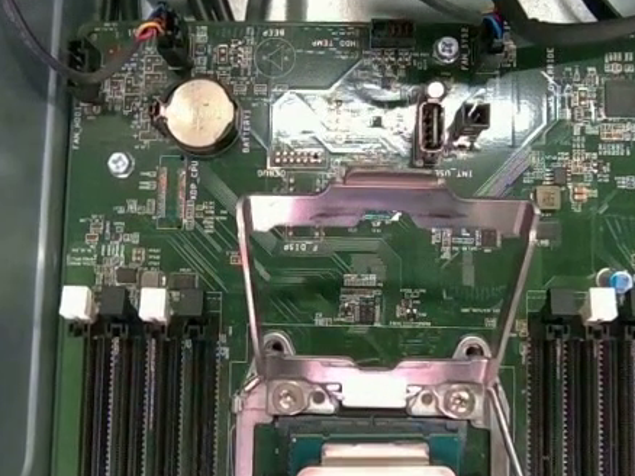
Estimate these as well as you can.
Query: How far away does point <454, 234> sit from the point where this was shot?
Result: 16.2 centimeters
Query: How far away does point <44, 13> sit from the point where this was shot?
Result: 16.3 centimeters
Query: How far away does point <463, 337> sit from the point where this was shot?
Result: 15.9 centimeters
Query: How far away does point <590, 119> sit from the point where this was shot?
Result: 16.4 centimeters
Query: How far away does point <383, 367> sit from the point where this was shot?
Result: 15.4 centimeters
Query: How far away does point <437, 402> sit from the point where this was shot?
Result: 15.3 centimeters
